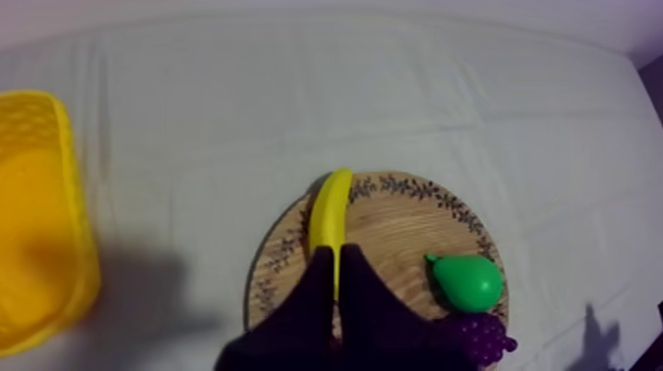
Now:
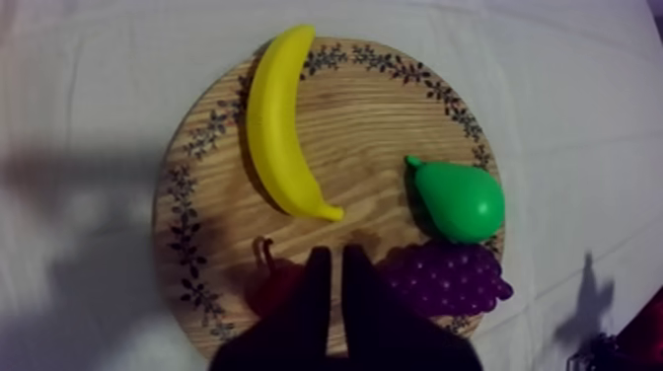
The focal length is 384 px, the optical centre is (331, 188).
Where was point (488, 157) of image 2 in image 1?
[490, 244]
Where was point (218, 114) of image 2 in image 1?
[288, 240]
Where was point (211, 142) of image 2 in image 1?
[284, 260]
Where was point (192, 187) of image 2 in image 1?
[274, 293]
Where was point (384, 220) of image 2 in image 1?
[413, 303]
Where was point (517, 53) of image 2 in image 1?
[509, 151]
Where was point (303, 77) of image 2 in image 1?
[347, 205]
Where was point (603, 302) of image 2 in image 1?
[609, 342]
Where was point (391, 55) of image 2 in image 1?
[408, 180]
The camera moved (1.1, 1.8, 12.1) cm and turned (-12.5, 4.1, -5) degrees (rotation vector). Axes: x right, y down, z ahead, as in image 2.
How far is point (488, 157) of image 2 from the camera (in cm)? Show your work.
Match in image 1: (490, 244)
Lens distortion: too large to triangulate
Depth ≈ 36.9 cm
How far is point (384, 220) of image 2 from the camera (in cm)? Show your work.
Match in image 1: (413, 303)
Lens distortion: small
With the camera's turn undone = (413, 303) rotated by (12.5, -4.1, 5) degrees = (376, 220)
Parallax in x = 376 - 384 = -8 px, too small to triangulate
Depth ≈ 33.4 cm
